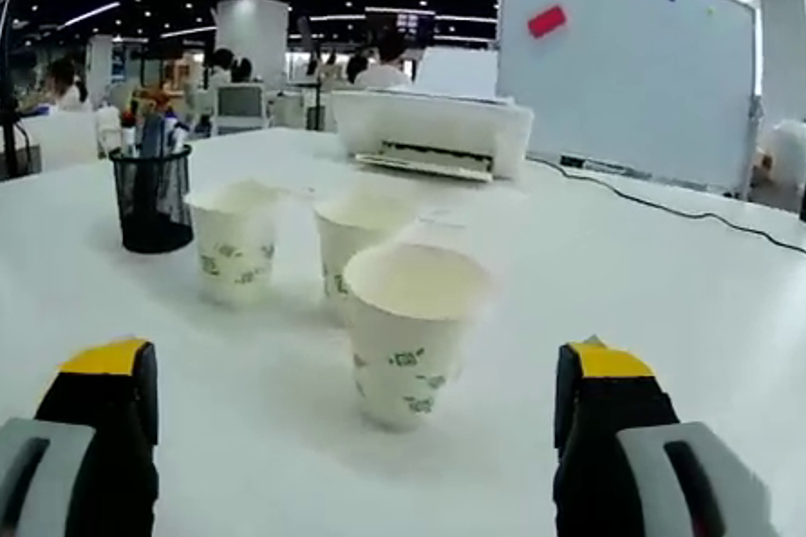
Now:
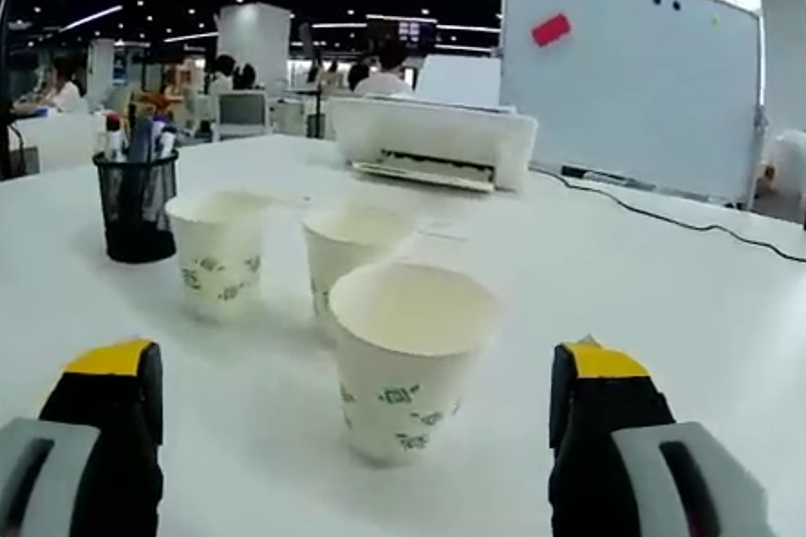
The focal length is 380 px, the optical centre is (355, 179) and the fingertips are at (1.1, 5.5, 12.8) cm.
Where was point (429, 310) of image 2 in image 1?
[431, 284]
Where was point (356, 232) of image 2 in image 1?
[362, 218]
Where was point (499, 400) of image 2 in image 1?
[499, 373]
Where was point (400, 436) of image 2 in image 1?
[408, 399]
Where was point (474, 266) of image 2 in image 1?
[472, 249]
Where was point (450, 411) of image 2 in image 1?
[453, 375]
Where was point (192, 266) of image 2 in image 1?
[211, 253]
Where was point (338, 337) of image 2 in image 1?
[350, 314]
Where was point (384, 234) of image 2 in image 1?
[387, 221]
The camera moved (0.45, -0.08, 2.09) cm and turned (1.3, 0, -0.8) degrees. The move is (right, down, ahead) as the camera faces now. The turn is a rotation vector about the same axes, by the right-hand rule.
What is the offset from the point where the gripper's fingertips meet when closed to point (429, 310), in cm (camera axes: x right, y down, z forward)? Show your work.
Match in image 1: (431, 284)
Lens distortion: too large to triangulate
Depth ≈ 15.1 cm
Right of the camera ≈ 3.1 cm
Down from the camera ≈ 5.5 cm
From the fingertips = (right, down, depth) - fingertips = (3.1, 5.5, 15.1) - (1.1, 5.5, 12.8) = (2.0, 0.0, 2.3) cm
Would closing now pinch that exact spot? no
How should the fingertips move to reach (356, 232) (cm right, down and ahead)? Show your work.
Match in image 1: (362, 218)
Lens distortion: small
With the camera's turn undone = (362, 218) rotated by (-1.3, 0, 0.8) degrees = (361, 227)
Parallax in x = 361 - 356 = 5 px, too small to triangulate
Depth ≈ 22.7 cm
Right of the camera = (x - centre x) · depth / focal length = (356 - 355) · 22.7 / 380 = 0.1 cm
Down from the camera = (y - centre y) · depth / focal length = (232 - 179) · 22.7 / 380 = 3.2 cm
From the fingertips = (right, down, depth) - fingertips = (0.1, 3.2, 22.7) - (1.1, 5.5, 12.8) = (-1.0, -2.3, 9.9) cm
Would closing now pinch that exact spot? no
